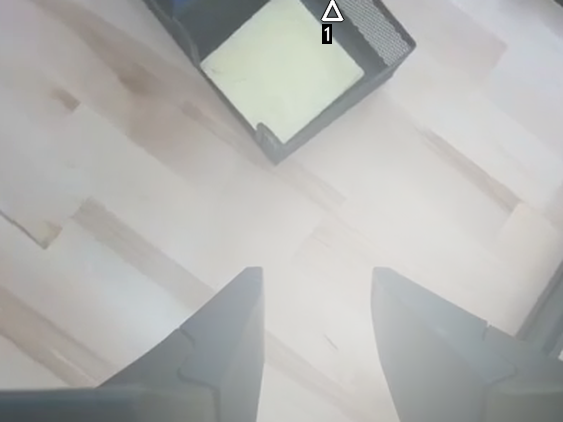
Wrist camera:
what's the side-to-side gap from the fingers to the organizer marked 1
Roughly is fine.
2 cm to the right.
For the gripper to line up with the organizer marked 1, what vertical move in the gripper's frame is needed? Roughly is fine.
7 cm up.
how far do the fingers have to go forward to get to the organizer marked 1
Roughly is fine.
About 25 cm.
